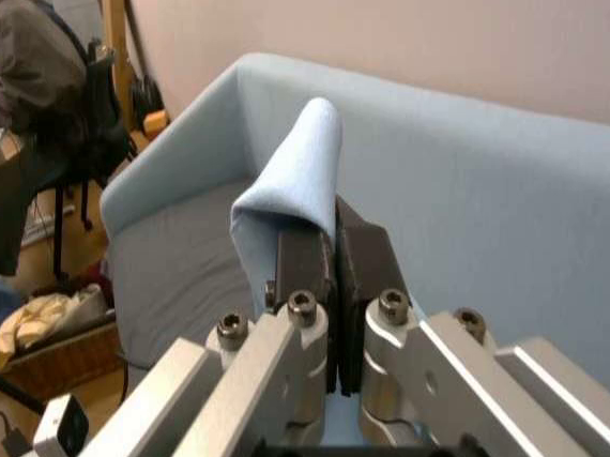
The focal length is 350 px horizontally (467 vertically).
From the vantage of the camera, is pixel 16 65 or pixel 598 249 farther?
pixel 16 65

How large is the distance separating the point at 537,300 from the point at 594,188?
154 mm

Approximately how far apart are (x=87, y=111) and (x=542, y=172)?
5.897ft

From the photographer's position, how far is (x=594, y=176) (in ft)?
1.598

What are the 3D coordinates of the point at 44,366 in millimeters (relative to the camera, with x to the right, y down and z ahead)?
(-923, 366, 1198)

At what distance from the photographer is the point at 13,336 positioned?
1.140 m

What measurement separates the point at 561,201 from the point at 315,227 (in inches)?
21.03

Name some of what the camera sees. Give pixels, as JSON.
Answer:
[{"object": "shirt", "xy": [300, 167]}]

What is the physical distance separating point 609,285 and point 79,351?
4.793 feet

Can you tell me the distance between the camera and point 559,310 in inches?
21.52

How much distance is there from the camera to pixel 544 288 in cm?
55.8

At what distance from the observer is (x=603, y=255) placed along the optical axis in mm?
484

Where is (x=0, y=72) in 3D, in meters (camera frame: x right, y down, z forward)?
(-1.216, -0.468, 1.334)

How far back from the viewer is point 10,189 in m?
1.498

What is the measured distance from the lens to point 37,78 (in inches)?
55.67

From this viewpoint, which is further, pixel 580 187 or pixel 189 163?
pixel 189 163

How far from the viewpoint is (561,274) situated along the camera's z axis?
1.753ft
